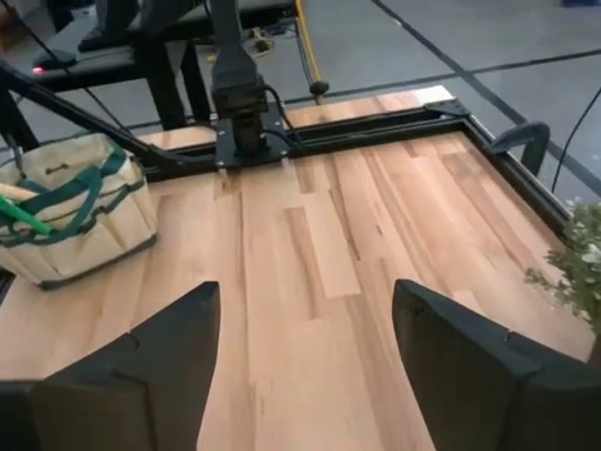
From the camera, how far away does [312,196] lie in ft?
2.027

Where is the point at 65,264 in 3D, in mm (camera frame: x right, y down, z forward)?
(-296, 50, 489)

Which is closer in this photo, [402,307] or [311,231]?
[402,307]

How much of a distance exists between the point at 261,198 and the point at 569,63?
9.858 feet

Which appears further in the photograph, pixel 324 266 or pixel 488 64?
pixel 488 64

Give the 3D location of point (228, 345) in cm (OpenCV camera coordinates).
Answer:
(-7.9, 13.0, 43.6)

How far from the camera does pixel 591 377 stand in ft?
0.208

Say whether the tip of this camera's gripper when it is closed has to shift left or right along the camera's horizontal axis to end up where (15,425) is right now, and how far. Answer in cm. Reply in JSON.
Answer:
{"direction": "left", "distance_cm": 2.7}

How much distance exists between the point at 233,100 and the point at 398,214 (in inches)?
11.86

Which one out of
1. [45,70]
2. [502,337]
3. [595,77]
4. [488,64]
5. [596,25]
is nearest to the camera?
[502,337]

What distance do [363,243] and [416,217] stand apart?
0.087m

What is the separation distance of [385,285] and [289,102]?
2.452 m

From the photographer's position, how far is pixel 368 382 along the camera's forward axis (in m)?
0.393

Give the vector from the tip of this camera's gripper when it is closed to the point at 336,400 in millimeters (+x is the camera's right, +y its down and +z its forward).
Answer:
(31, 145, 273)

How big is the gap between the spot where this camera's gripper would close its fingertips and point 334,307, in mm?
362

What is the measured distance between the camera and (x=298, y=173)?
0.664 m

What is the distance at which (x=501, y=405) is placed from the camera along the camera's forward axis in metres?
0.067

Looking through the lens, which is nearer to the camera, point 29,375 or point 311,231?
point 29,375

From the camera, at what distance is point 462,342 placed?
0.252 ft

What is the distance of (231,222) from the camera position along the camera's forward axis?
0.590 m

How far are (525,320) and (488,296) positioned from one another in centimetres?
4.1

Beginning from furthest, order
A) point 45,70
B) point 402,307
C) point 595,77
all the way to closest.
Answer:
point 595,77
point 45,70
point 402,307

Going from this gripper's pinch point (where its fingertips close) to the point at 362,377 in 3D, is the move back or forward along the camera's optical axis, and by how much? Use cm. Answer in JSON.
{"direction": "forward", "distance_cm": 28.8}

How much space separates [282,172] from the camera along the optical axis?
671 millimetres

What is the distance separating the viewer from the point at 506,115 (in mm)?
2380

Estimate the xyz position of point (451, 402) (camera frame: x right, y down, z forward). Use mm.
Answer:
(29, 35, 81)

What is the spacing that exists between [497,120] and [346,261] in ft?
7.263
